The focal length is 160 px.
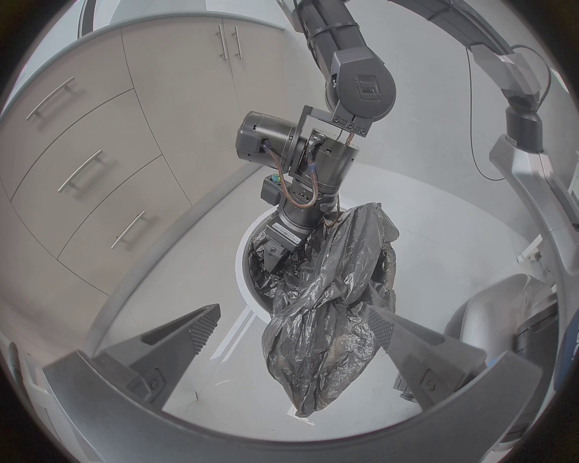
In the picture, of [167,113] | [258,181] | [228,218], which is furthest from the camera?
[258,181]

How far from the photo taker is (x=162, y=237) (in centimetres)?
48.6

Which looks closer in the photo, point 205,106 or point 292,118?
point 205,106

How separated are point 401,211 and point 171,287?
3.044ft

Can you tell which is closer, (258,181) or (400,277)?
(400,277)

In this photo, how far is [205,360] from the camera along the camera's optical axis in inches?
11.85

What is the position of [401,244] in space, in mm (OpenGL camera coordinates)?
(384, -46, -468)

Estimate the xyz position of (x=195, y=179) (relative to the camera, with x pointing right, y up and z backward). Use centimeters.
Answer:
(-37.0, 20.5, -53.8)

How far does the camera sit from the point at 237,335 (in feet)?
1.143

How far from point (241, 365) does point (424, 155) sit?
1123 millimetres

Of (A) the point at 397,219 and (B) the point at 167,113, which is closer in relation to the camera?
(B) the point at 167,113

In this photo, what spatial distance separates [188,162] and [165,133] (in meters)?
0.137

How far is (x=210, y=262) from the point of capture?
0.506 meters

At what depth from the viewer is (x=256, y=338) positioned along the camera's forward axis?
0.343 metres

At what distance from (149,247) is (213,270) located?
266 mm

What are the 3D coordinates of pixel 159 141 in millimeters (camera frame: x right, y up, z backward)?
(-407, 280, -354)

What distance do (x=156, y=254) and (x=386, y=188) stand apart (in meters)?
1.053

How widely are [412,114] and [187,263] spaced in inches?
46.19

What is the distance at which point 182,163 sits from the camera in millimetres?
460

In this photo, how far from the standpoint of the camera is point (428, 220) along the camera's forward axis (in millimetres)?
516

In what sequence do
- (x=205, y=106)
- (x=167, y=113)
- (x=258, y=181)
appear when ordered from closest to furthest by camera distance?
(x=167, y=113)
(x=205, y=106)
(x=258, y=181)

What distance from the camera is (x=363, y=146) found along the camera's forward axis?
75.9 cm

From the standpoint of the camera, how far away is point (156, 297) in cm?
41.4
